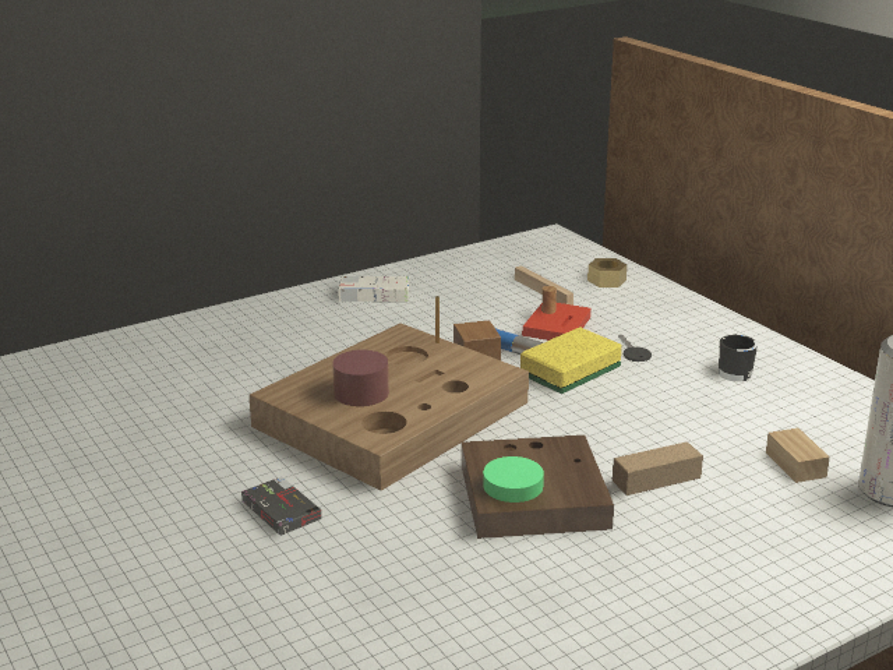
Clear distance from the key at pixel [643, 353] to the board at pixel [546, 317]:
4.0 centimeters
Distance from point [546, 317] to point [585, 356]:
12.2 centimeters
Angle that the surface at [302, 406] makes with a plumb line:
90 deg
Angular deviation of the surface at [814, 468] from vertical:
0 deg
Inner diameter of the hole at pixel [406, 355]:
4.0 centimeters
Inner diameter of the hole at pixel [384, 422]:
3.8 centimeters
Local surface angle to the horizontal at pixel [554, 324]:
1 deg
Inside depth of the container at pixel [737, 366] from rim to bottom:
3.1 centimeters
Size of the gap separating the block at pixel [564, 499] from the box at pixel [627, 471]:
1.5 centimeters
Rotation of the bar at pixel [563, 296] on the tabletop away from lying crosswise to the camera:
56 deg
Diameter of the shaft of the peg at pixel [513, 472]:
4.7 centimeters
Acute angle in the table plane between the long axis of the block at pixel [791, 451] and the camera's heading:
16 deg
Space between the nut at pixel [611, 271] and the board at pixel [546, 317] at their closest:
8.0 centimeters
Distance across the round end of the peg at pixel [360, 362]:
4.9 centimeters
